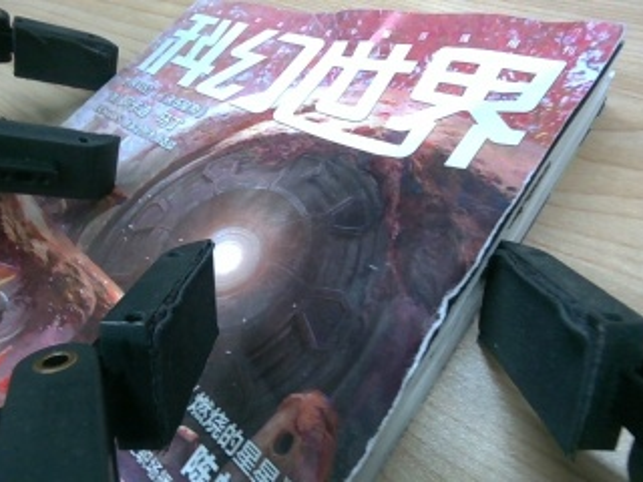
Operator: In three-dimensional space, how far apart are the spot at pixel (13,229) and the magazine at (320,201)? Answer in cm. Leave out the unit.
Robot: 12.2
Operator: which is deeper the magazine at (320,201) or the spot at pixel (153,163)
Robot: spot at pixel (153,163)
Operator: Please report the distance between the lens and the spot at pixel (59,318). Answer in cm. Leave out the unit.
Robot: 13.0
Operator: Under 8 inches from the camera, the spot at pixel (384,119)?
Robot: yes
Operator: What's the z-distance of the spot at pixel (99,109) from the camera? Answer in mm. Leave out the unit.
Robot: 188
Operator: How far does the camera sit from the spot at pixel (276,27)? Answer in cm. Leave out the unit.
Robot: 17.7
